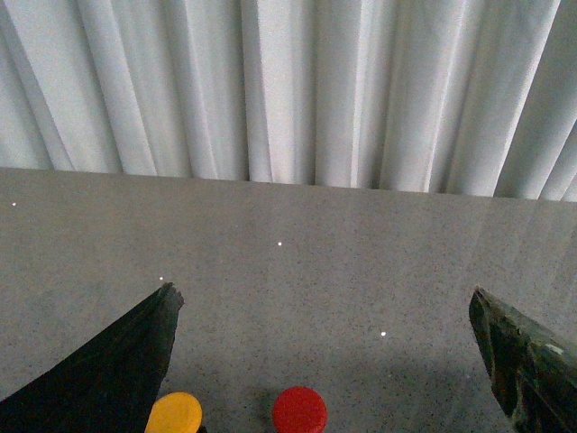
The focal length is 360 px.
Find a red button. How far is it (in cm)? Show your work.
Pixel: (298, 410)
Endpoints: (272, 409), (326, 409)
Size in pixels = 326 - 272 = 54 px
Physical size ≈ 3.7 cm
Depth = focal length · physical size / size in pixels = 360 · 3.7 / 54 = 24.7 cm
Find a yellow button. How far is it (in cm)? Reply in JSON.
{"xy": [174, 412], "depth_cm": 24.4}
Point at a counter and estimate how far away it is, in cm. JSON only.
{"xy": [361, 253], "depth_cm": 52.7}
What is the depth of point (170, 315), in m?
0.094
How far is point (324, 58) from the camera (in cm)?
57.1
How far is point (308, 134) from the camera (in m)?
0.656
